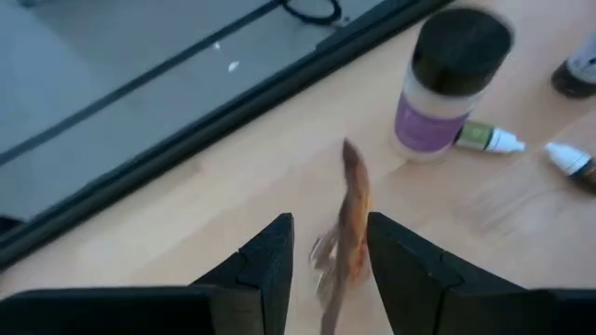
EE vertical move in image to aim at the purple-labelled jar at (x=442, y=86): Up.
depth to the purple-labelled jar at (x=442, y=86): 160 millimeters.
side shift to align with the purple-labelled jar at (x=442, y=86): Right: 65 millimeters.
